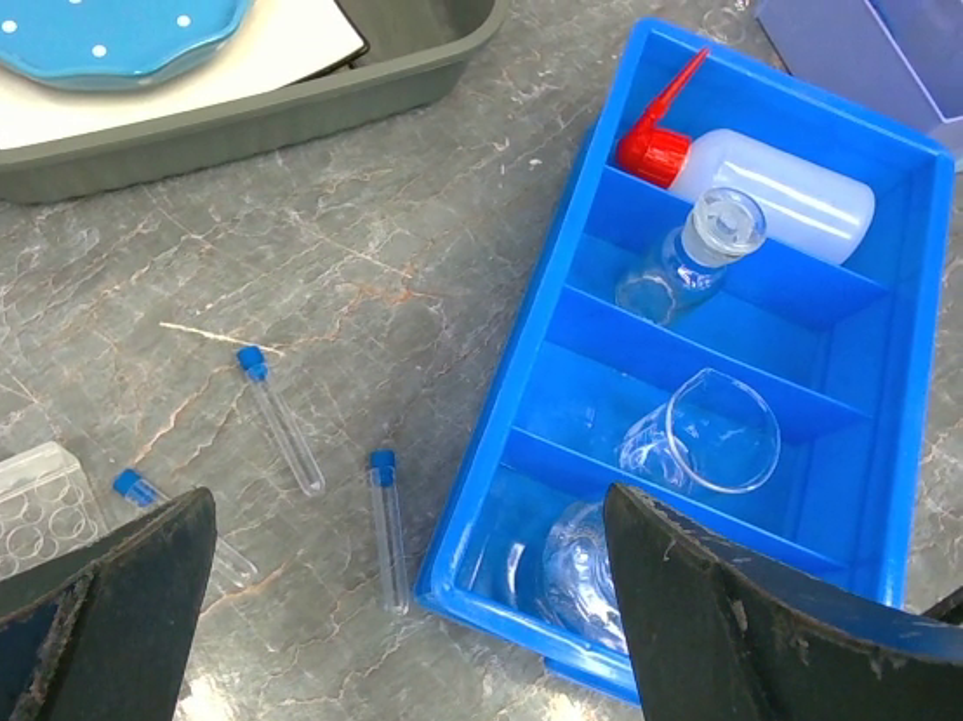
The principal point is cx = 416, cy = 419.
I'm trying to figure out where the glassware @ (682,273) is compared to the tips of the gripper fingers. Can you give me x, y, z in inches? The axes follow the camera: x right, y down, z forward. [5.6, -3.8, 8.3]
Compute the offset of the squeeze bottle from the fingertips (where they meet when closed) in the camera frame, x right, y down, z forward, in inches. [9.3, -5.5, 9.6]
